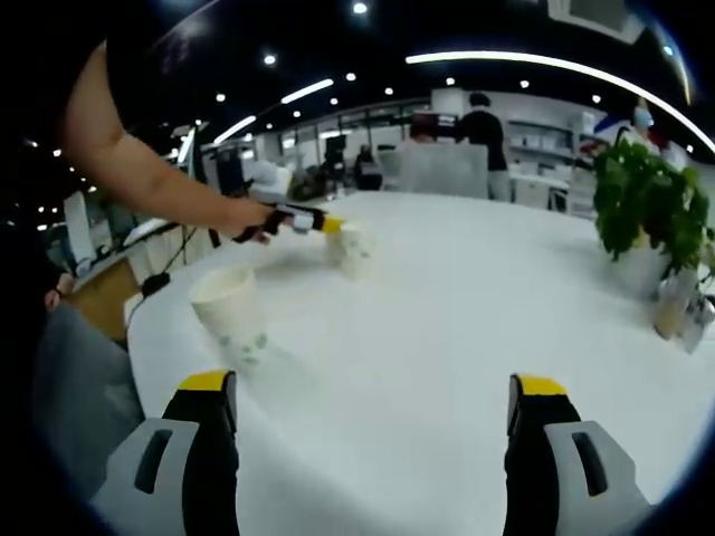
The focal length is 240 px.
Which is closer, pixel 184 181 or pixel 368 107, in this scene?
pixel 184 181

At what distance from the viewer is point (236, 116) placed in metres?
4.017

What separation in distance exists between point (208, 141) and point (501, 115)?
6878mm

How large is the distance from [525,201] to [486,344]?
8.552 ft

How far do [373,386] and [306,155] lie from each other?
234.79 inches

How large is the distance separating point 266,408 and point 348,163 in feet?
17.645

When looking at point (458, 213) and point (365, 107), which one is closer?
point (458, 213)

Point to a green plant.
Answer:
[648, 212]

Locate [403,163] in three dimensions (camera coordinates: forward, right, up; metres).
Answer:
(1.125, 0.184, 0.558)

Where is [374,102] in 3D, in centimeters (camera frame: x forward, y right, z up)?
(464.5, 15.6, 408.3)

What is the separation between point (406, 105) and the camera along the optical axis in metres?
4.487

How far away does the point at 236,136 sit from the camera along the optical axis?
4.537 m

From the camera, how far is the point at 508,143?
357.7cm

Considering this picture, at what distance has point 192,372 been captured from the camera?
21.7 centimetres

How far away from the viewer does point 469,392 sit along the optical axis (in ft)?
0.611

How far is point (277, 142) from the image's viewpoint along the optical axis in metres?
4.894

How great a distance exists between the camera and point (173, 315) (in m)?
0.327

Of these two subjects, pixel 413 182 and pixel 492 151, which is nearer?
pixel 413 182
